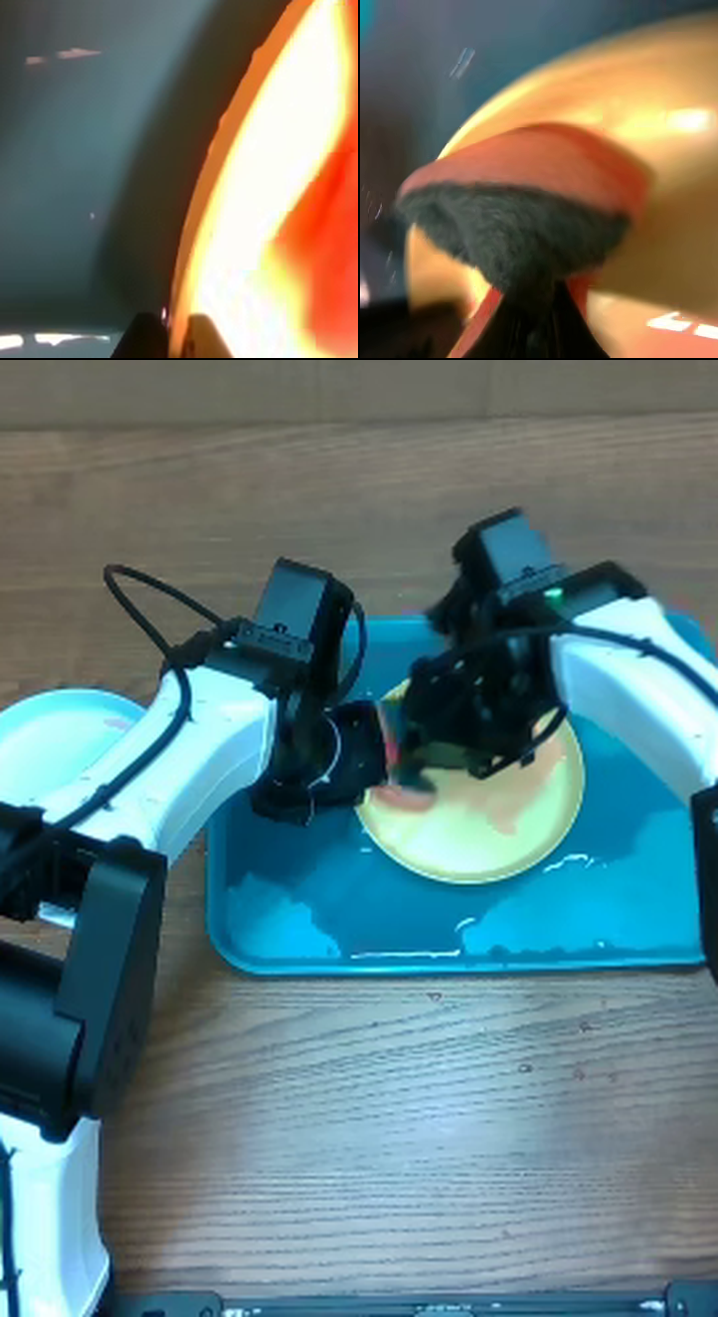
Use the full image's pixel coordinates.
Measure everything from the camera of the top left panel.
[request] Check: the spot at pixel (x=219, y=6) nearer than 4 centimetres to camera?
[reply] No.
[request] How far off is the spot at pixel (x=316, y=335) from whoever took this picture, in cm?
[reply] About 11.7 centimetres.
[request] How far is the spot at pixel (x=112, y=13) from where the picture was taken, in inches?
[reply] About 3.3 inches.
